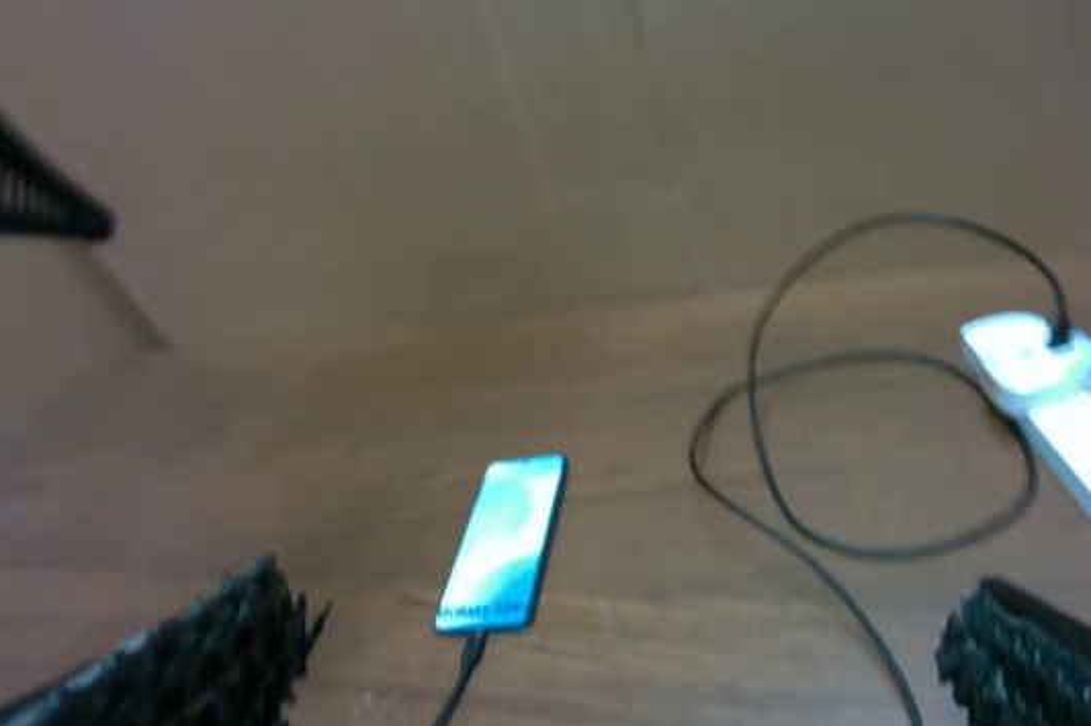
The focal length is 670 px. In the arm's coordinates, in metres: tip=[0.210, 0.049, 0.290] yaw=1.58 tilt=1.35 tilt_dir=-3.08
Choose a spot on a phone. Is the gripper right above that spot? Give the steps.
Phone: pixel (496, 575)
Spot straight below the gripper: below the picture
Offset right in the picture ≈ -0.190 m
Offset up in the picture ≈ 0.237 m
Picture right, in the arm's axes = (cos(yaw), sin(yaw)) = (cos(1.58), sin(1.58)) = (-0.009, 1.000)
Picture up, in the arm's axes = (-sin(yaw), cos(yaw)) = (-1.000, -0.009)
Move = offset right · picture right + offset up · picture up = -0.190 · (-0.009, 1.000) + 0.237 · (-1.000, -0.009) = (-0.235, -0.192) m
Goal = tip + move = (0.210, 0.049) + (-0.235, -0.192) = (-0.025, -0.143) m
Length of the move = √((-0.235)² + (-0.192)²) = 0.303 m
Lined up (within 0.02 m)? 0.303 ≥ 0.02, so no
